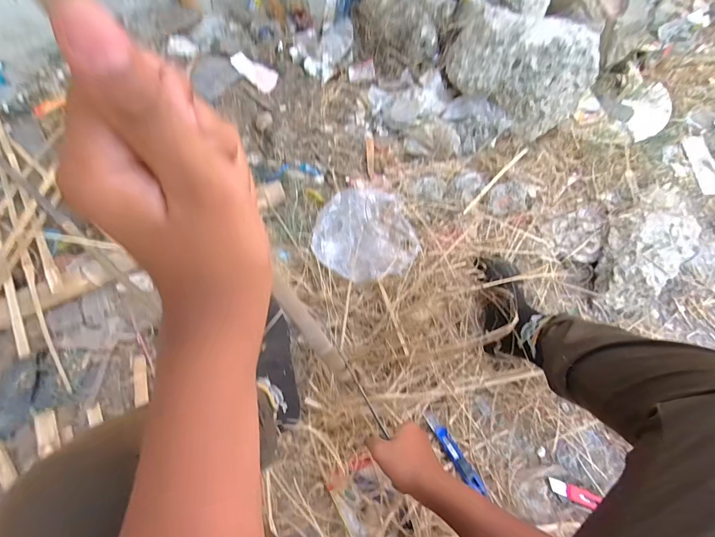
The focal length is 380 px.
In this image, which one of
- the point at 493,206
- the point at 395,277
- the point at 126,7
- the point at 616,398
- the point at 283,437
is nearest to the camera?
the point at 616,398

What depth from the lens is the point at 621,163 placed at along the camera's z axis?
0.963 meters

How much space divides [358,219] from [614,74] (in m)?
0.888

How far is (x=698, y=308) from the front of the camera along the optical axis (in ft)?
2.561

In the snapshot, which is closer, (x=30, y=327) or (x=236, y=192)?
(x=236, y=192)

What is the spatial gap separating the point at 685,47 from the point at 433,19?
767 millimetres

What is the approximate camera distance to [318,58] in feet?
3.595

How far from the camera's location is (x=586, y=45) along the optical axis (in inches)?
32.25

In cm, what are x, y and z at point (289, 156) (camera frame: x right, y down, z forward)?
(-16.0, -26.4, 91.6)

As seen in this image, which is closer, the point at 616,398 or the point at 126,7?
the point at 616,398

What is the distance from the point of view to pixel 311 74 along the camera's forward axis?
3.512ft

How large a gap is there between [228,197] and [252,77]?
1.040 meters

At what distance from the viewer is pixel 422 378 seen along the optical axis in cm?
65.6

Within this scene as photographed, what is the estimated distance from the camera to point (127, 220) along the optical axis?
149 mm

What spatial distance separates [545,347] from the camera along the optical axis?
0.569 meters

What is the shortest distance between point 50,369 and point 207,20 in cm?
99.0

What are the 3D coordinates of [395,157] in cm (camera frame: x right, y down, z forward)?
(9.6, -27.3, 94.6)

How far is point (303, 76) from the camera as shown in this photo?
106.6cm

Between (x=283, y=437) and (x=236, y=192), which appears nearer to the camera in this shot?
(x=236, y=192)

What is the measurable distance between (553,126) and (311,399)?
905 mm

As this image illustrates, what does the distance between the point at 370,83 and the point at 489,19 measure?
324 millimetres

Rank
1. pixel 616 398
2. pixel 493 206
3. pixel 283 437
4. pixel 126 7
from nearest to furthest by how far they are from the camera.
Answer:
pixel 616 398
pixel 283 437
pixel 493 206
pixel 126 7

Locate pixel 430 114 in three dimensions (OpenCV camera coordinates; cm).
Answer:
(19.2, -39.8, 99.1)
